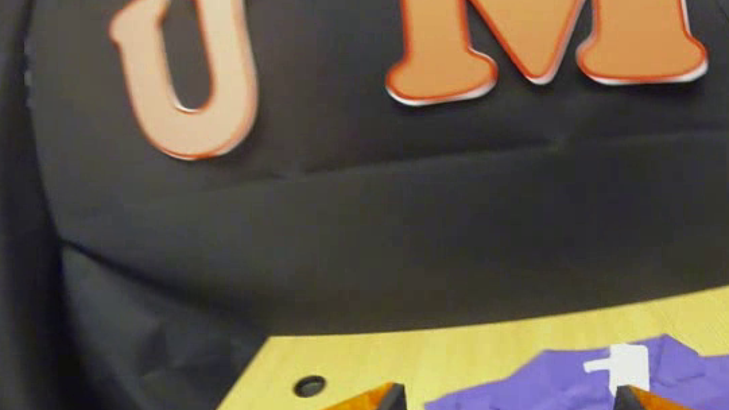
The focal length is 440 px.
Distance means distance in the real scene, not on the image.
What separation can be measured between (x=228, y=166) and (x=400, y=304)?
0.363 metres

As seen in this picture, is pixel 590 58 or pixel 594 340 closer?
pixel 590 58

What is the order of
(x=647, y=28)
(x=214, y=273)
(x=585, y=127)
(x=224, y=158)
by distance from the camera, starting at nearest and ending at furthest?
(x=647, y=28) → (x=585, y=127) → (x=224, y=158) → (x=214, y=273)

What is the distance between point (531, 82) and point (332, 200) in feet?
1.055

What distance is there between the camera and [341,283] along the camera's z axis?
0.685 meters

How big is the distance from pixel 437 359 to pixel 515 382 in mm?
143

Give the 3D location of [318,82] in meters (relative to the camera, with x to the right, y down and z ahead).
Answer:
(-0.067, -0.176, 0.540)

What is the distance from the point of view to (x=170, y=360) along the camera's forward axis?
85.9cm

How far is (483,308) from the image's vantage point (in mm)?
634

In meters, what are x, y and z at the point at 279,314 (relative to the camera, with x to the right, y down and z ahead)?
(-0.165, 0.220, 0.764)

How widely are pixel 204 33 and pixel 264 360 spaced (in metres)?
0.614

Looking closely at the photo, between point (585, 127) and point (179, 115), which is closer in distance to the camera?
point (585, 127)

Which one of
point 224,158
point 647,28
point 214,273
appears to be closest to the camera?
point 647,28

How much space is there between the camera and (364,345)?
70.2 centimetres

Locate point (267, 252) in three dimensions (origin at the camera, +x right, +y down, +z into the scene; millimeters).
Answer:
(-163, 85, 697)

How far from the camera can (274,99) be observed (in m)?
0.571

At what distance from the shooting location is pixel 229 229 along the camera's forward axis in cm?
70.0

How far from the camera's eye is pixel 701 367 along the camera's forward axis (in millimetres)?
382

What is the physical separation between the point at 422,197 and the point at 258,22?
35.8 cm

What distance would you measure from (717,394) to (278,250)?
66.5 cm

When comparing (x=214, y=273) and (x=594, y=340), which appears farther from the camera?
(x=214, y=273)

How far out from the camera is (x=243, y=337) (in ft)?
2.709

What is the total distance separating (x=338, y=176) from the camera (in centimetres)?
59.3
